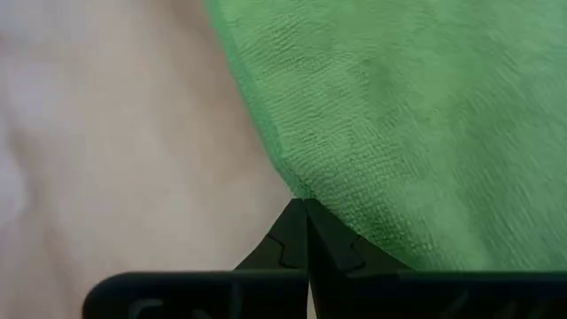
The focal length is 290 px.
camera range to the surface at [191, 112] (cm) ... 12.2
true distance the surface at [307, 237] to the surface at [544, 141] (cm) ... 8.4
distance from camera to the surface at [544, 141] (cm) ... 9.2
the surface at [221, 215] distance from lens (cm) ... 11.4
the surface at [307, 237] range from camera (cm) ... 7.8
